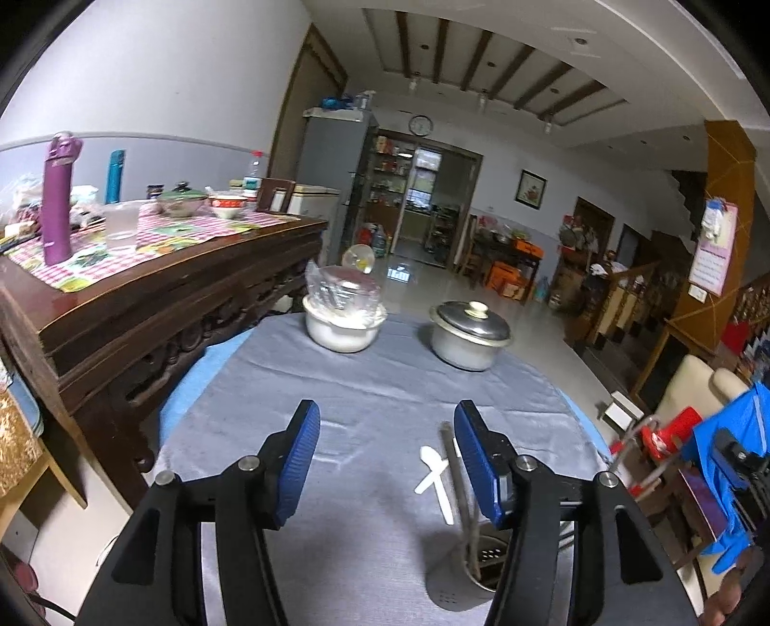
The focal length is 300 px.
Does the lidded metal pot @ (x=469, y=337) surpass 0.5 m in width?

No.

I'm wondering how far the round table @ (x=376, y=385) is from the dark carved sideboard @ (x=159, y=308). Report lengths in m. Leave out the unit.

0.400

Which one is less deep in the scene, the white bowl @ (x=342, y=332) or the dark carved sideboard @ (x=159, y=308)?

dark carved sideboard

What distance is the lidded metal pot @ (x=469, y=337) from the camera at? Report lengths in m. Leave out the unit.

0.629

